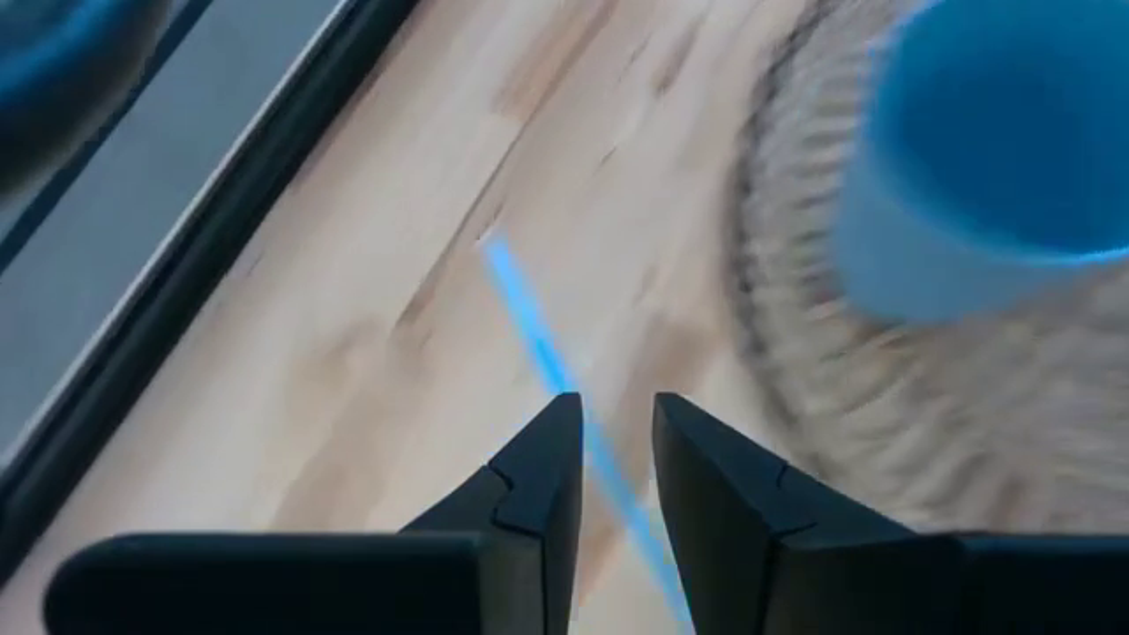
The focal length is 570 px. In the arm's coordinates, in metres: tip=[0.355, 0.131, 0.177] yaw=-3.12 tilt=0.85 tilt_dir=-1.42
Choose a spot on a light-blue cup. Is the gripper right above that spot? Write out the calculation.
Light-blue cup: at (997, 120)
Going straight down, the gripper lands at: (647, 527)
Gap right in the image: about 0.104 m
Gap up in the image: about 0.085 m
Image right, in the arm's axes = (cos(yaw), sin(yaw)) = (cos(-3.12), sin(-3.12)) = (-1.000, -0.022)
Image up, in the arm's axes = (-sin(yaw), cos(yaw)) = (0.022, -1.000)
Move = gap right * image right + gap up * image up = 0.104 * (-1.000, -0.022) + 0.085 * (0.022, -1.000) = (-0.102, -0.087) m
Target = tip + move = (0.355, 0.131) + (-0.102, -0.087) = (0.253, 0.044) m
Distance to move = sqrt((-0.102)^2 + (-0.087)^2) = 0.134 m
Lined up (within 0.02 m)? 0.134 >= 0.02, so no
